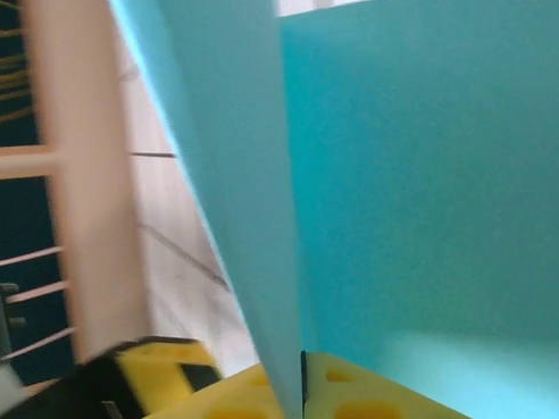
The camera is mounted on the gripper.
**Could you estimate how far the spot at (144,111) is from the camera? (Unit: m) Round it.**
That's 0.53 m.

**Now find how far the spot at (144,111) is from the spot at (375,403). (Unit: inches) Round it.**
My estimate is 20 in.

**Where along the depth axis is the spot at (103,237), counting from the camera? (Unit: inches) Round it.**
About 27 in.

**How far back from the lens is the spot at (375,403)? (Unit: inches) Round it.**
Its depth is about 3 in.

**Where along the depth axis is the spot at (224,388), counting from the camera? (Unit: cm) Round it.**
7 cm from the camera.

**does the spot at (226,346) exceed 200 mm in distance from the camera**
yes

